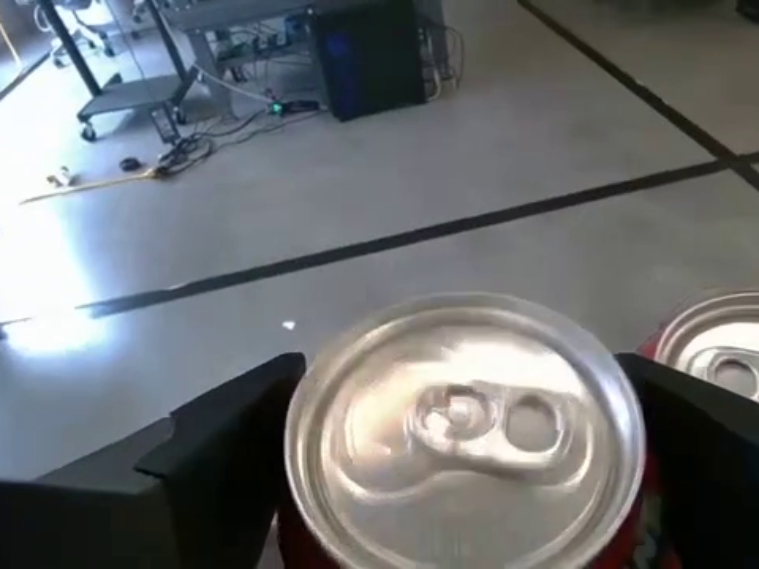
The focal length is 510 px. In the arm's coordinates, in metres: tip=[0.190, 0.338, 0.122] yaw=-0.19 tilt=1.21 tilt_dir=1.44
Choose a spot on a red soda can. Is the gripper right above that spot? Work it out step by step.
Red soda can: at (462, 427)
Spot straight below the gripper: (466, 378)
Offset right in the image ≈ -0.001 m
Offset up in the image ≈ -0.024 m
Image right, in the arm's axes = (cos(yaw), sin(yaw)) = (cos(-0.19), sin(-0.19)) = (0.982, -0.189)
Image up, in the arm's axes = (-sin(yaw), cos(yaw)) = (0.189, 0.982)
Move = offset right · image right + offset up · image up = -0.001 · (0.982, -0.189) + (-0.024) · (0.189, 0.982) = (-0.006, -0.023) m
Target = tip + move = (0.190, 0.338) + (-0.006, -0.023) = (0.184, 0.315) m
Distance to move = √((-0.006)² + (-0.023)²) = 0.024 m
Lined up (within 0.02 m)? 0.024 ≥ 0.02, so no
